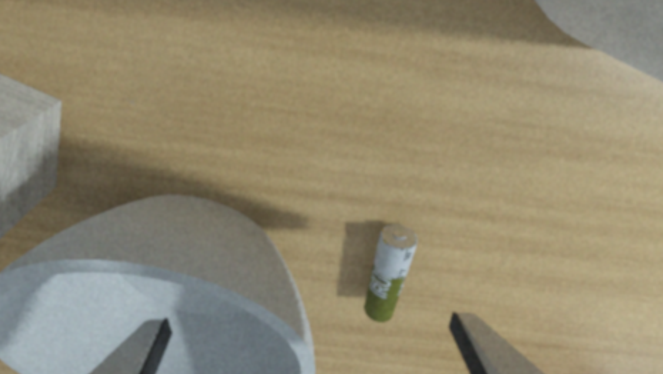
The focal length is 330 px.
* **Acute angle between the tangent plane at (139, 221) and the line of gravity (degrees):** 17
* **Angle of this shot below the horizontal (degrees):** 54
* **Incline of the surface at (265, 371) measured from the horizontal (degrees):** 75
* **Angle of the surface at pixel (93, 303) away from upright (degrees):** 23
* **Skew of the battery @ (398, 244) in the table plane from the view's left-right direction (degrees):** 86
